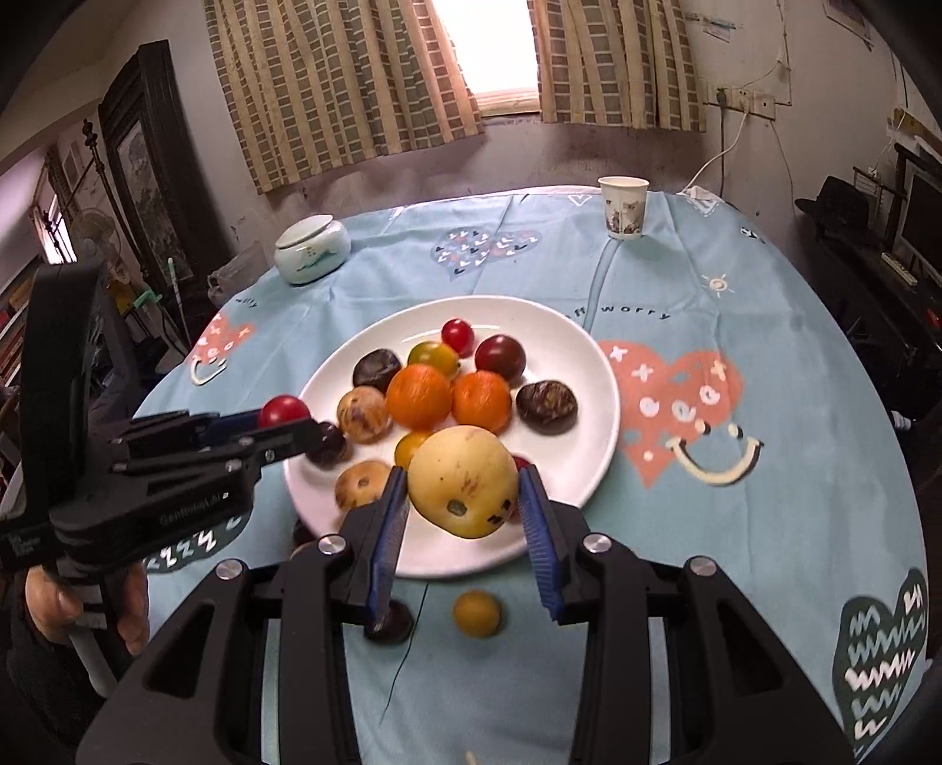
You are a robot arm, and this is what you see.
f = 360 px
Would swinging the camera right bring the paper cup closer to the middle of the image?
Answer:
Yes
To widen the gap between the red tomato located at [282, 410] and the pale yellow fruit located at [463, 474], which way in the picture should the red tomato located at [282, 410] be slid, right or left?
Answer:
Left
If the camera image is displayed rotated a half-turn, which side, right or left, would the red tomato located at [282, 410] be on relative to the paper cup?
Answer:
Right
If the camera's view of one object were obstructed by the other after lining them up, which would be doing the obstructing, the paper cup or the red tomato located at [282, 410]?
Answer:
The red tomato
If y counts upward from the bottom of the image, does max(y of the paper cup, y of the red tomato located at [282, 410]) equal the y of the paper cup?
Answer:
Yes
